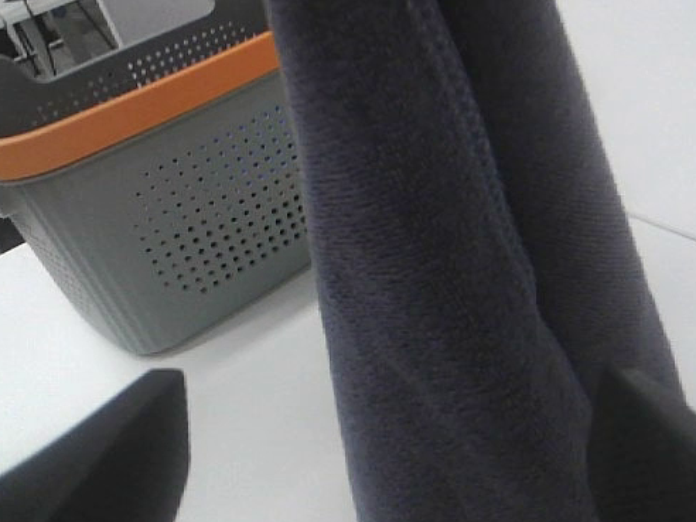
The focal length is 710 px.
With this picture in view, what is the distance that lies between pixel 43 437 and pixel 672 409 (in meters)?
0.358

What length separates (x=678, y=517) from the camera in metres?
0.089

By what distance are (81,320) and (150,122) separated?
167mm

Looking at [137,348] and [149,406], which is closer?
[149,406]

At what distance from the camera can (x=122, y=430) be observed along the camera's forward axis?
0.315ft

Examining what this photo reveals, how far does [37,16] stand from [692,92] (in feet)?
6.529

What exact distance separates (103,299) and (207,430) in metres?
0.087

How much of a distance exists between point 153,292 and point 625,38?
0.386 m

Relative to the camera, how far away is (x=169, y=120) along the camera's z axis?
1.112ft

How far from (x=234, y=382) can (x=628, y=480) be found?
29.0cm

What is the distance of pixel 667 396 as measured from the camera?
104 millimetres

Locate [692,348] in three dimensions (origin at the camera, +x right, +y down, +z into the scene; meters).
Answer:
(0.156, 0.040, 0.317)

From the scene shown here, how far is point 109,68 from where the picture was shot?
20.00 inches

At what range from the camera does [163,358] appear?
1.315 ft

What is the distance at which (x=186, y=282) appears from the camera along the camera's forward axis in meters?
0.388

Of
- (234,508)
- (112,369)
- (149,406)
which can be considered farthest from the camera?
(112,369)

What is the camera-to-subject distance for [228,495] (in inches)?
12.87

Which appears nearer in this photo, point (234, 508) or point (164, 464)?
point (164, 464)

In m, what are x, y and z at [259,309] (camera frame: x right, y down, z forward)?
(-0.050, 0.027, 0.408)

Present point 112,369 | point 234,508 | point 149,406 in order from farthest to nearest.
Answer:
point 112,369, point 234,508, point 149,406

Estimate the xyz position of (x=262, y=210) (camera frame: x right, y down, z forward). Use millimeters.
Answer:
(-47, -28, 392)

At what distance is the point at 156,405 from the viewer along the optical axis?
0.105 metres

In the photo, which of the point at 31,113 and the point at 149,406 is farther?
the point at 31,113
